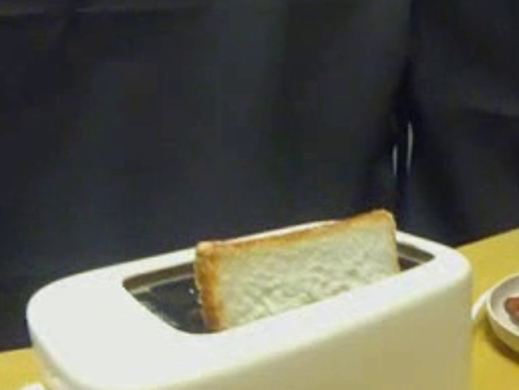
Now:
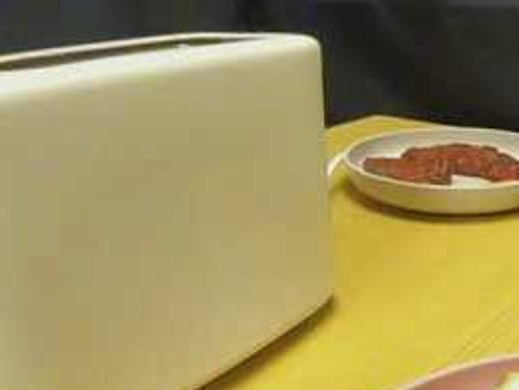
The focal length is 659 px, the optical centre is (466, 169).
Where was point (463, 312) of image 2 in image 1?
out of view
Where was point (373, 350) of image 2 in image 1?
out of view
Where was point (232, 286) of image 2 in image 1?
out of view
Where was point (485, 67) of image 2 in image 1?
out of view
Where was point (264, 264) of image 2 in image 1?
out of view
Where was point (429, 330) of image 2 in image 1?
out of view
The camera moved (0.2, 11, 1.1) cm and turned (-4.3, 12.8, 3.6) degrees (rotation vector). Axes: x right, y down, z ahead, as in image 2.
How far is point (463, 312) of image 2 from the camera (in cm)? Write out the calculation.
Same point in image 1: out of view, so can't triangulate
Depth ≈ 37.5 cm
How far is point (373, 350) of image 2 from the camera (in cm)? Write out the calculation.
Same point in image 1: out of view, so can't triangulate
Depth ≈ 33.0 cm
